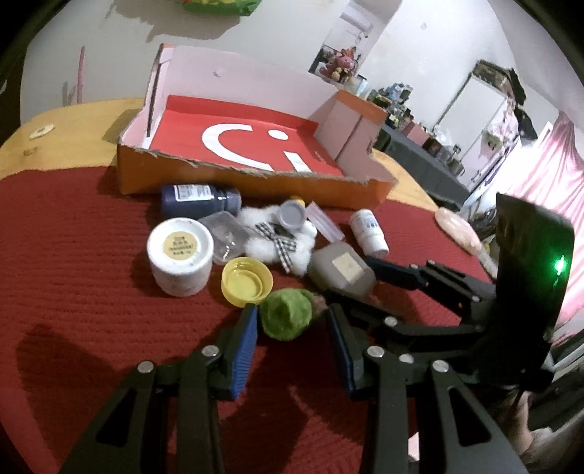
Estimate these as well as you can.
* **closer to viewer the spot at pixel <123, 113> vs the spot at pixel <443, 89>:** The spot at pixel <123, 113>.
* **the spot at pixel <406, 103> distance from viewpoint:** 123 cm.
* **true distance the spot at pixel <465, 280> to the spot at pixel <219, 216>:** 20 cm.
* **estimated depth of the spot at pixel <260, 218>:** 15 cm.
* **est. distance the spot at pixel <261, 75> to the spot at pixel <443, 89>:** 192 cm.
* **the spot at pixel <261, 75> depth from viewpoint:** 25 cm.
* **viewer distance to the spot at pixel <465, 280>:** 15 cm.
